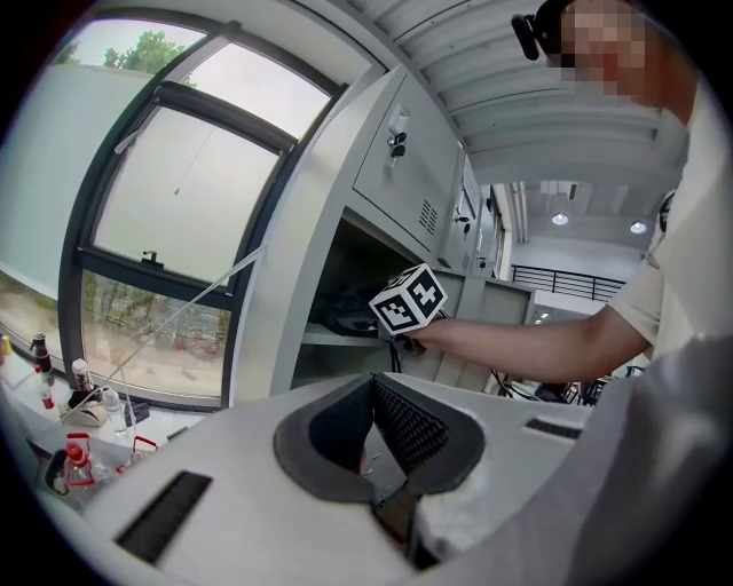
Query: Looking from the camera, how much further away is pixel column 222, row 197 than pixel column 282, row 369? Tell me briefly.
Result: The difference in camera distance, pixel column 222, row 197 minus pixel column 282, row 369, is 15.0 in.
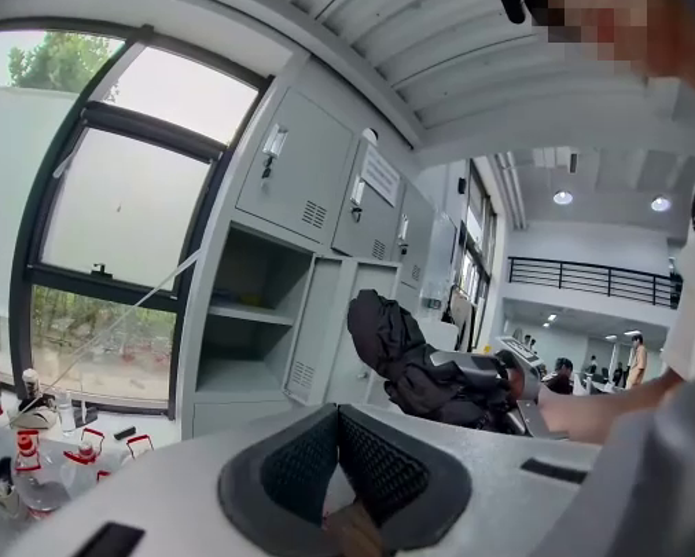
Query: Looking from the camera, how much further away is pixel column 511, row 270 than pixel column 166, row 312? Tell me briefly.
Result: The difference in camera distance, pixel column 511, row 270 minus pixel column 166, row 312, is 179.1 in.
